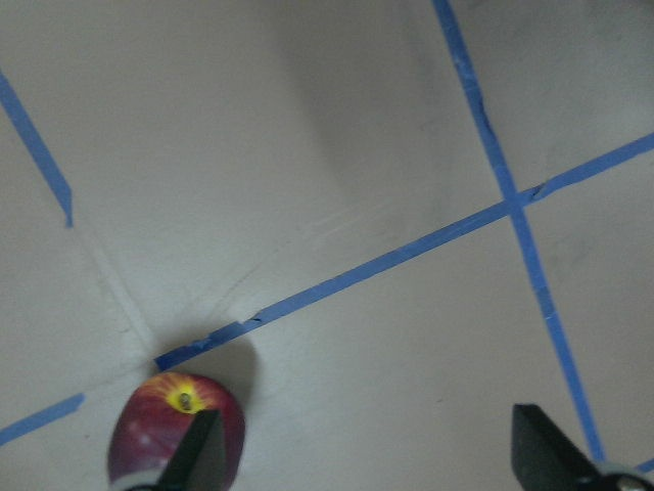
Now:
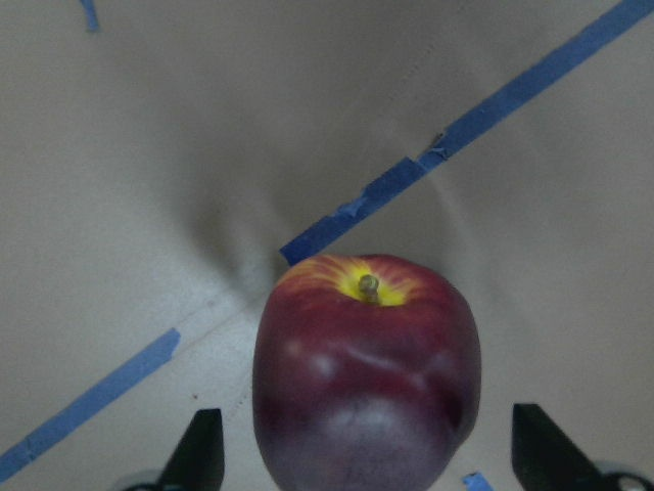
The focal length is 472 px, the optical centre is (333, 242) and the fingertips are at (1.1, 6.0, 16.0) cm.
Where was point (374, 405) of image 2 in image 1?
[163, 465]
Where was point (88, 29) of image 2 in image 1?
[65, 226]
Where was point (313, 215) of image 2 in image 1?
[177, 343]
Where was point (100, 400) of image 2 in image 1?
[27, 427]
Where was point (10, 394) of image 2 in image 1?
out of view
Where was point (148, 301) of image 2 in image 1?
[70, 374]
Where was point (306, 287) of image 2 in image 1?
[149, 395]
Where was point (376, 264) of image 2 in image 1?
[197, 385]
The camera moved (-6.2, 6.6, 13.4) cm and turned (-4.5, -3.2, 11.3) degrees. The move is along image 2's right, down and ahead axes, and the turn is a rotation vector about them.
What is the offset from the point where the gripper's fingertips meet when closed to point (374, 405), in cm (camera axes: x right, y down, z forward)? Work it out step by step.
Match in image 1: (163, 465)
Lens distortion: small
With the camera's turn undone = (163, 465) rotated by (4.5, 3.2, -11.3) degrees = (238, 443)
Shift in x = 238 - 374 = -136 px
Pixels from centre = 238 - 333 = -95 px
Depth = (focal length · move right - pixels from centre · move ahead) / shift = (472 · (-6.2) - (-95) · 13.4) / (-136) = (-2926.4 - (-1273)) / (-136) = -1653.4 / (-136) = 12.2 cm
Right of the camera = (x - centre x) · depth / focal length = (374 - 333) · 12.2 / 472 = 1.1 cm
Down from the camera = (y - centre y) · depth / focal length = (405 - 242) · 12.2 / 472 = 4.2 cm
Offset = (right, down, depth) - fingertips = (1.1, 4.2, 12.2) - (1.1, 6.0, 16.0) = (0.0, -1.8, -3.8) cm
Between the fingers? no
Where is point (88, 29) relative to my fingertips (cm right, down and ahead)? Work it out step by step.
Match in image 1: (65, 226)
Lens distortion: small
With the camera's turn undone = (65, 226) rotated by (4.5, 3.2, -11.3) degrees = (97, 239)
Shift in y = 239 - 29 = 210 px
Pixels from centre = 239 - 242 = -3 px
Depth = (focal length · move down - pixels from centre · move ahead) / shift = (472 · 6.6 - (-3) · 13.4) / 210 = (3115.2 - (-40.2)) / 210 = 3155.4 / 210 = 15.0 cm
Right of the camera = (x - centre x) · depth / focal length = (88 - 333) · 15.0 / 472 = -7.8 cm
Down from the camera = (y - centre y) · depth / focal length = (29 - 242) · 15.0 / 472 = -6.8 cm
Offset = (right, down, depth) - fingertips = (-7.8, -6.8, 15.0) - (1.1, 6.0, 16.0) = (-8.9, -12.8, -1.0) cm
Between the fingers? no
